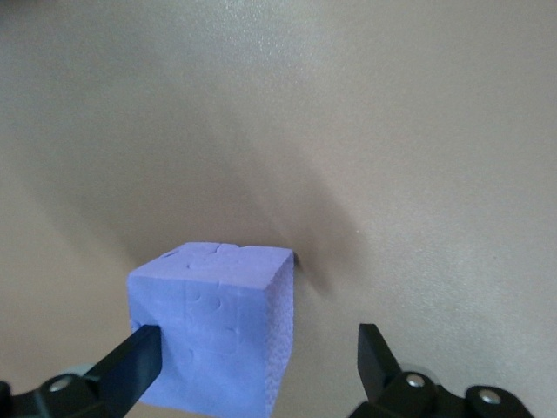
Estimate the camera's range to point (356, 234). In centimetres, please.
Estimated at 18.2 cm.
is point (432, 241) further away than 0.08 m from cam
yes
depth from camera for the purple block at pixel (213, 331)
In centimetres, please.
13.7 cm or so.
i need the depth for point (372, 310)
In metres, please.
Roughly 0.188 m.
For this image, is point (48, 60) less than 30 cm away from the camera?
yes
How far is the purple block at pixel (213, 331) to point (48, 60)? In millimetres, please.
About 172 mm apart.
